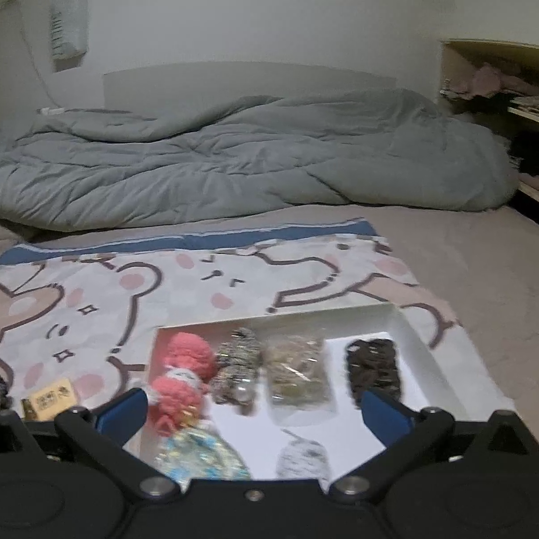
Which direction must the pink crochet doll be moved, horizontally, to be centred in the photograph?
Right
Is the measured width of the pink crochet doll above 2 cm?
Yes
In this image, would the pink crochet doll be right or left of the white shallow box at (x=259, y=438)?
Left
